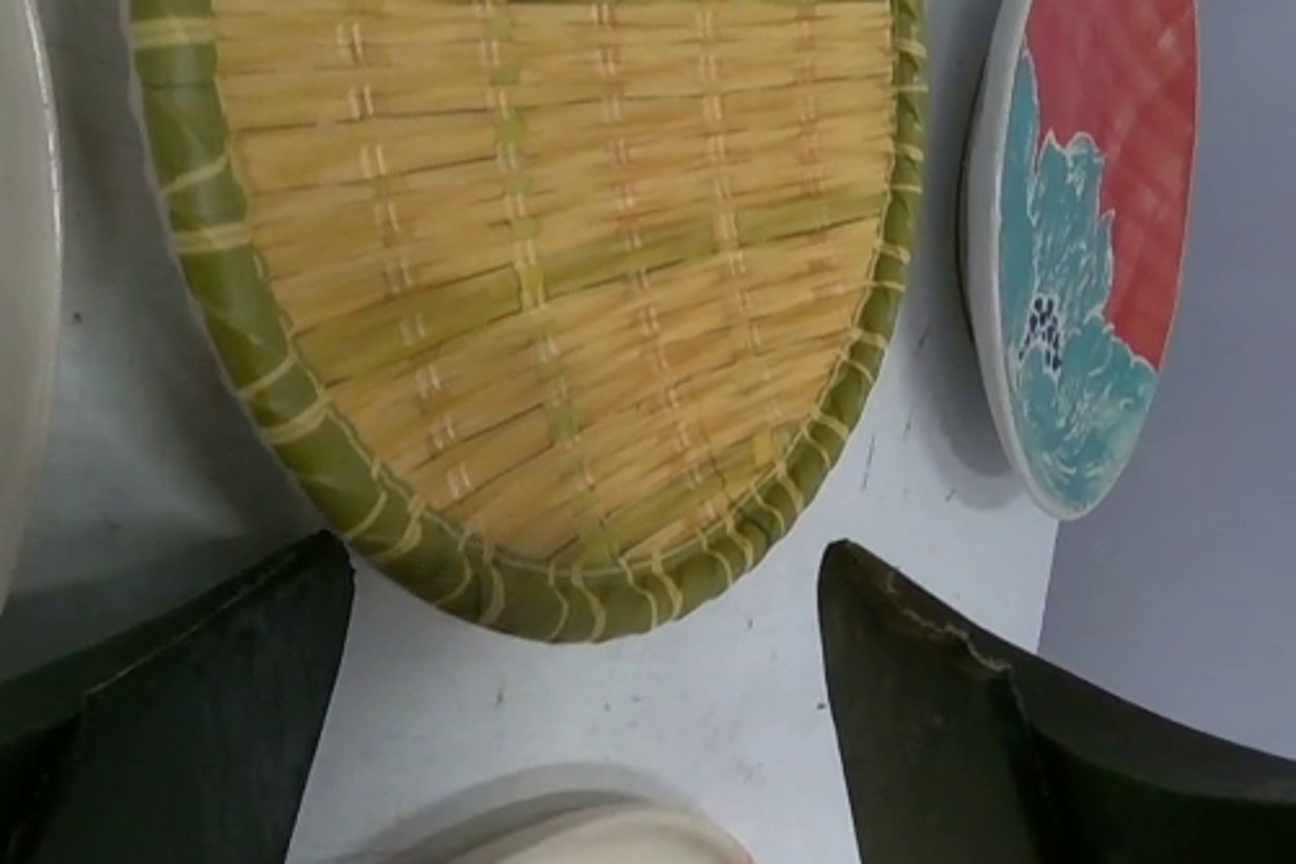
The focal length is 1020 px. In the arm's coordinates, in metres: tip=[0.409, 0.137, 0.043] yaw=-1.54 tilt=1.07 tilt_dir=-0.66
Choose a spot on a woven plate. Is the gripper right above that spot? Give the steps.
Woven plate: at (536, 104)
Where the gripper would land: (525, 549)
Gap right in the picture ≈ 0.010 m
Gap up in the picture ≈ 0.068 m
Picture right, in the arm's axes = (cos(yaw), sin(yaw)) = (cos(-1.54), sin(-1.54)) = (0.031, -1.000)
Picture up, in the arm's axes = (-sin(yaw), cos(yaw)) = (1.000, 0.031)
Move = gap right * picture right + gap up * picture up = 0.010 * (0.031, -1.000) + 0.068 * (1.000, 0.031) = (0.068, -0.008) m
New position = tip + move = (0.409, 0.137) + (0.068, -0.008) = (0.477, 0.129) m
Length of the move = sqrt(0.068^2 + (-0.008)^2) = 0.068 m
Lined up (within 0.02 m)? 0.068 >= 0.02, so no
